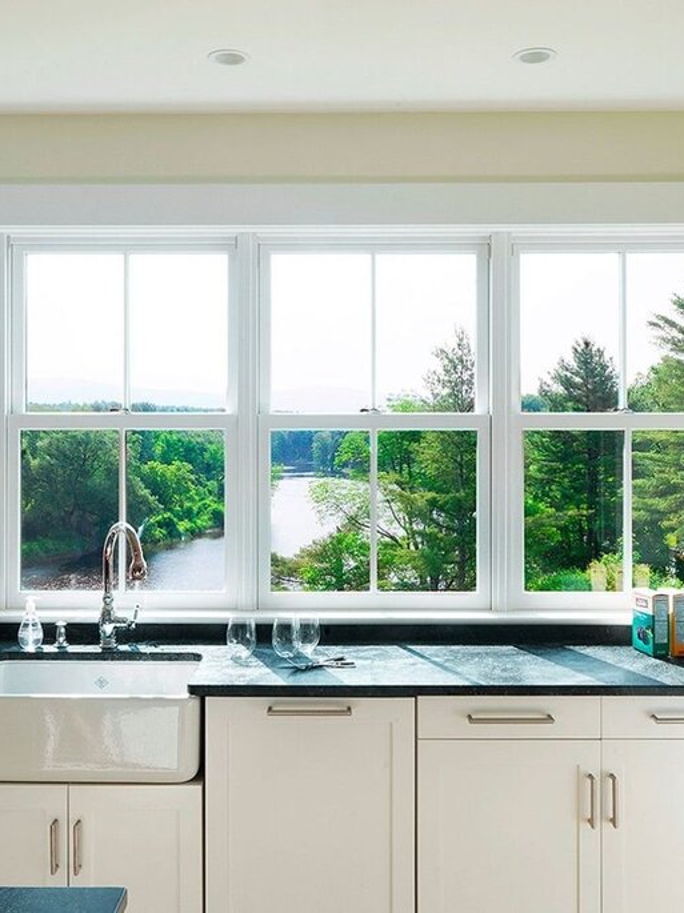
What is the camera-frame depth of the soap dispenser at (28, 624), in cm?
277.1
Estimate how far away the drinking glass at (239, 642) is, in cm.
274.2
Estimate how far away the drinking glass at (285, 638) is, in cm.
260.9
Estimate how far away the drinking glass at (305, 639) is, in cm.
260.2
